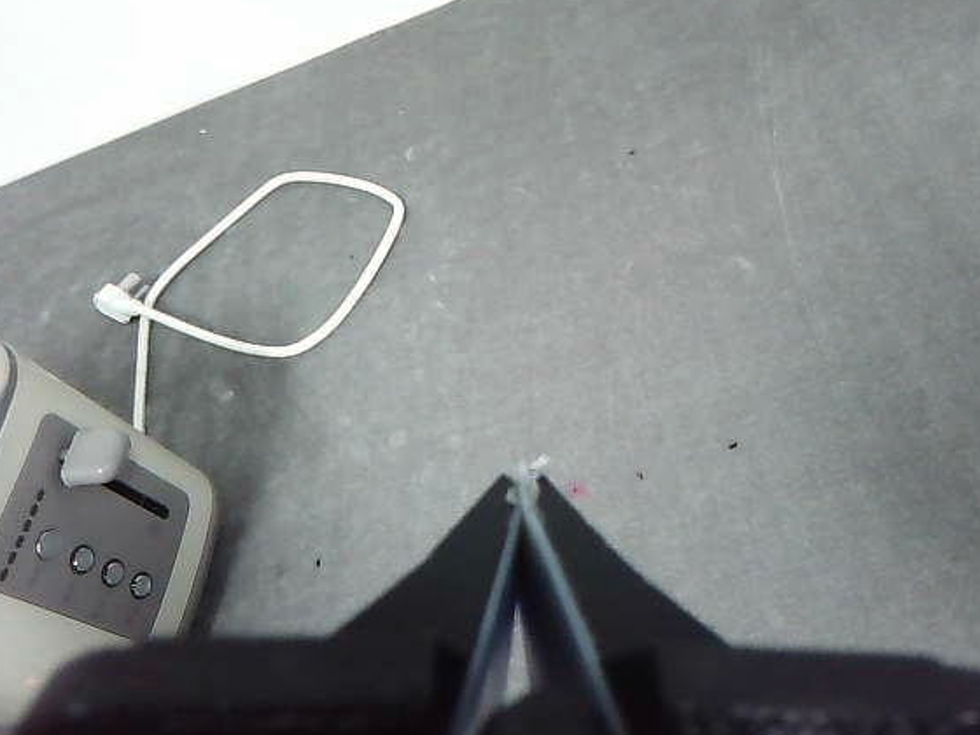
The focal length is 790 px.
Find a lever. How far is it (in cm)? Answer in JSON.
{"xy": [95, 455], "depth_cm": 36.9}
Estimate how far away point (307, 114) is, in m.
0.716
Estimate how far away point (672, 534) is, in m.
0.403
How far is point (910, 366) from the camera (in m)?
0.410
